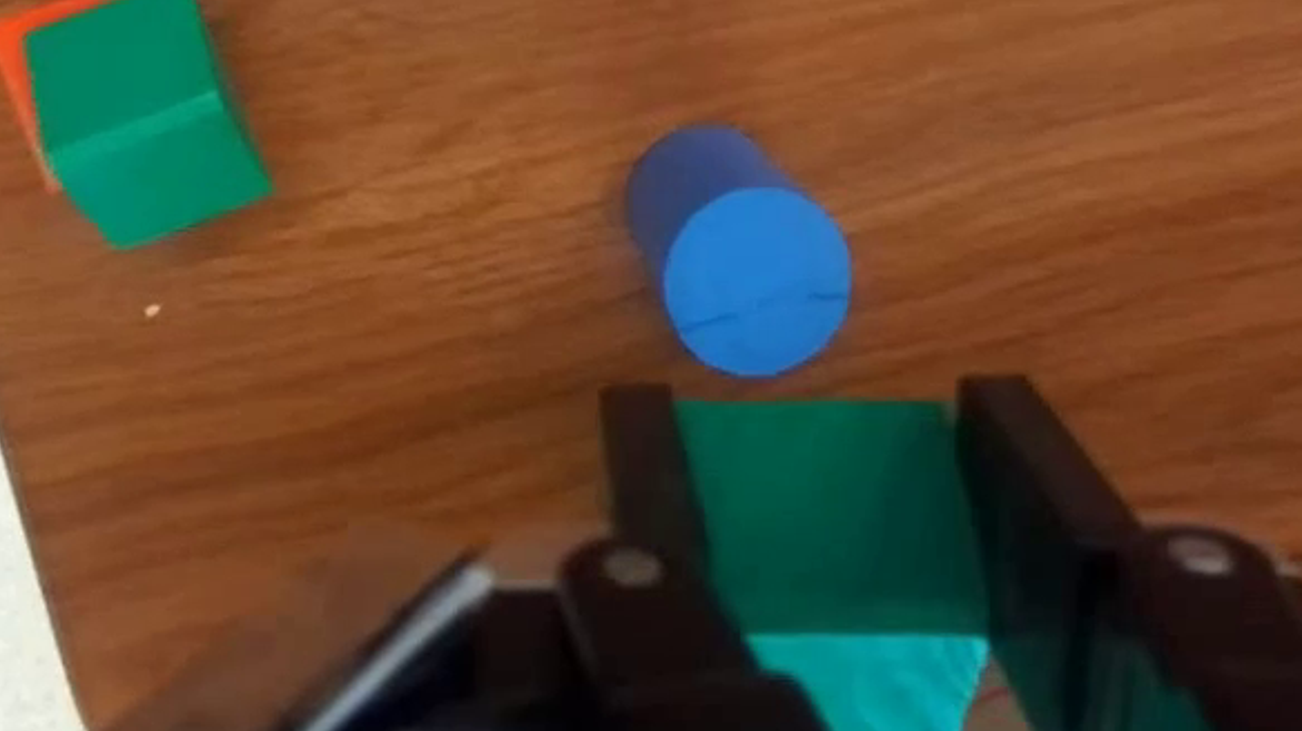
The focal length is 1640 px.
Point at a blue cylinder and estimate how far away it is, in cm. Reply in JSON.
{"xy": [734, 237], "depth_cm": 24.3}
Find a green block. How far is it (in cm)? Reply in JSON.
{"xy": [150, 152], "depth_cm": 24.9}
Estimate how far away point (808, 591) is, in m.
0.152
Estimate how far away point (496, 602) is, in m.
0.122
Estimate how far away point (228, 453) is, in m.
0.308
